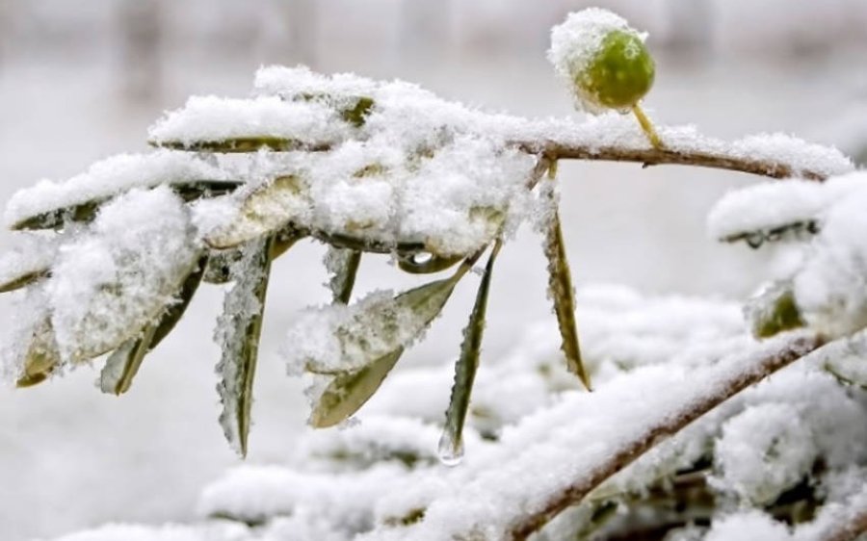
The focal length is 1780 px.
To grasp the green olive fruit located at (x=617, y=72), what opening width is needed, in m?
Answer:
0.017 metres
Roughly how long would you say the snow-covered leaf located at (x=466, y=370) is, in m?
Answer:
0.050 metres
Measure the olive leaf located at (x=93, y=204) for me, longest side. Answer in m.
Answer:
0.050 metres
